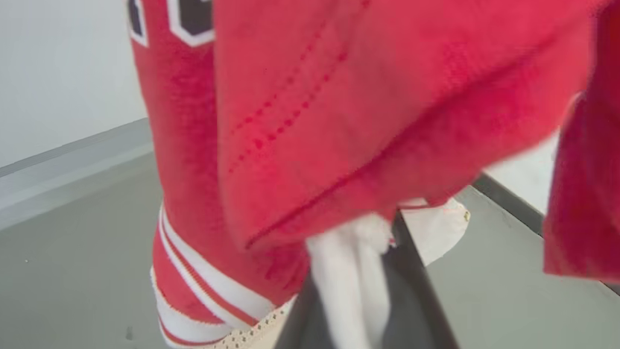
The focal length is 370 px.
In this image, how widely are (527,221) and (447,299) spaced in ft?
0.82

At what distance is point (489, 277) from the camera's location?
673mm

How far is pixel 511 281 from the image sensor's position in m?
0.67

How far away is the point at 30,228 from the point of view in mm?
661

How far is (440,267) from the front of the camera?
0.69 metres

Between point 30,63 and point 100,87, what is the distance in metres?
0.10

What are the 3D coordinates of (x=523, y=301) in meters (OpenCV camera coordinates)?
(0.402, 0.236, 0.634)

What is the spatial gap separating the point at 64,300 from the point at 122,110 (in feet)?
1.16

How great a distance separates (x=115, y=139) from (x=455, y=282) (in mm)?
709

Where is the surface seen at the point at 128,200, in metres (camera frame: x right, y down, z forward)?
(-0.332, 0.051, 0.720)

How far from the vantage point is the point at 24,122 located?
678mm

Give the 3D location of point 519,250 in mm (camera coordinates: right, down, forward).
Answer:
(431, 155, 708)

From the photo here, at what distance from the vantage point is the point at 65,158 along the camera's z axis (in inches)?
29.02

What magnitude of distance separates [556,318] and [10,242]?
938 mm

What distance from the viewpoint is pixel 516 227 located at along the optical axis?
76.0 cm

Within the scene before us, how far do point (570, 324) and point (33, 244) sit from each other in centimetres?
93.0

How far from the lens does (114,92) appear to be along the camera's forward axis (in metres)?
0.72

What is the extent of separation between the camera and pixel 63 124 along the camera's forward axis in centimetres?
70.6
